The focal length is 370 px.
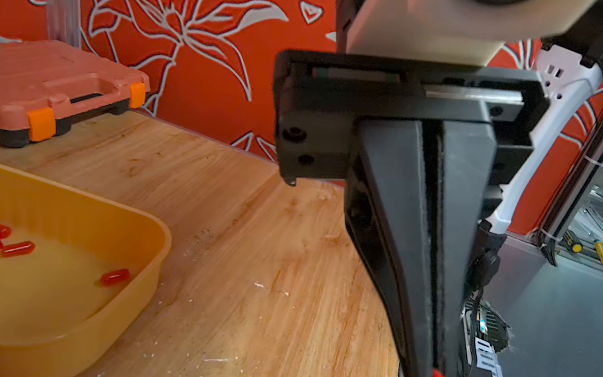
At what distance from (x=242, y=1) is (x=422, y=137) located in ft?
2.251

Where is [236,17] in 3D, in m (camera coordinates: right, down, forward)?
(-0.110, -0.294, 0.746)

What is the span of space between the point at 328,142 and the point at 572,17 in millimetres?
82

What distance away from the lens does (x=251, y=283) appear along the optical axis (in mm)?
470

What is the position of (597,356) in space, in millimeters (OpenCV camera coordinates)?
(432, 231, 465)

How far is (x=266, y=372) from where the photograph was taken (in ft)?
1.221

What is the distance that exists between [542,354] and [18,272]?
0.606 meters

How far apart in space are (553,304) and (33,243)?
69.7cm

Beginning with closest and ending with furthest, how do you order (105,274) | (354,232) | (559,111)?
(354,232) → (559,111) → (105,274)

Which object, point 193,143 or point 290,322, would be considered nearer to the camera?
point 290,322

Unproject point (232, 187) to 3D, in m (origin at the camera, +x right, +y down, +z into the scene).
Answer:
(-0.101, -0.001, 0.641)

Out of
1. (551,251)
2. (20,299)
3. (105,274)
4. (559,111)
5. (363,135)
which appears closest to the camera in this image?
(363,135)

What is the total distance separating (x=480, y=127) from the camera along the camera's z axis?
0.126 m

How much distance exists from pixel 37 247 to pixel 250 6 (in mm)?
492

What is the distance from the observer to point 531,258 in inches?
25.77

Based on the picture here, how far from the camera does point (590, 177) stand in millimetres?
610

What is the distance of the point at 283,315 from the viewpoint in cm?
43.6

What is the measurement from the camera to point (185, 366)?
1.205 ft

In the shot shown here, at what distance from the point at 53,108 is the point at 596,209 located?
130.2cm

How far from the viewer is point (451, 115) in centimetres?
12.7

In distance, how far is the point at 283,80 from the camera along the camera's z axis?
131 millimetres

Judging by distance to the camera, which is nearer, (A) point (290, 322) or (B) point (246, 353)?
(B) point (246, 353)

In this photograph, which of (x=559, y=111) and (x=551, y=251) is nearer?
(x=559, y=111)
